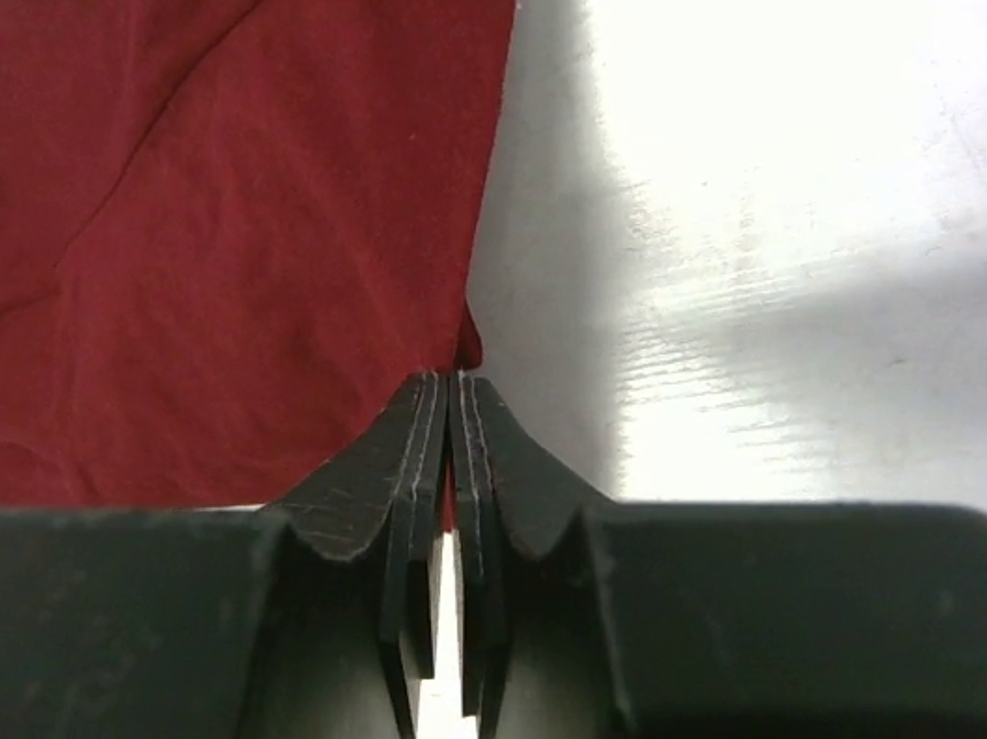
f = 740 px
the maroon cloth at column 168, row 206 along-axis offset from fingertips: 0.09 m.
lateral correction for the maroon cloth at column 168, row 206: Left.
